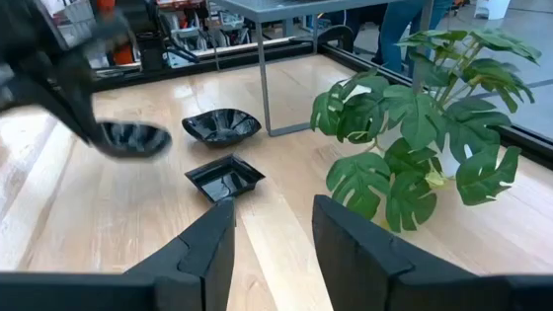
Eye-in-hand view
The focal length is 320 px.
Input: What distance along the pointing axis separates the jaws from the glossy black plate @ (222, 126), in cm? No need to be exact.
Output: 31 centimetres.
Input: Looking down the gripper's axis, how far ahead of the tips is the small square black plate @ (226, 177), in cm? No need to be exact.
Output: 21 centimetres.
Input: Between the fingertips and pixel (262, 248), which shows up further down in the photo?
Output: Pixel (262, 248).
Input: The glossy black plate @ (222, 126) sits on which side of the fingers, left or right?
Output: Left.
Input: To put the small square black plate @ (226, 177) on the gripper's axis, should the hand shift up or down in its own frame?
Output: Down.
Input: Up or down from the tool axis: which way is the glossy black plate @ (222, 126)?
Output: Down.
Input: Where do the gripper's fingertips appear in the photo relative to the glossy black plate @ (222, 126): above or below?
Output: Below.
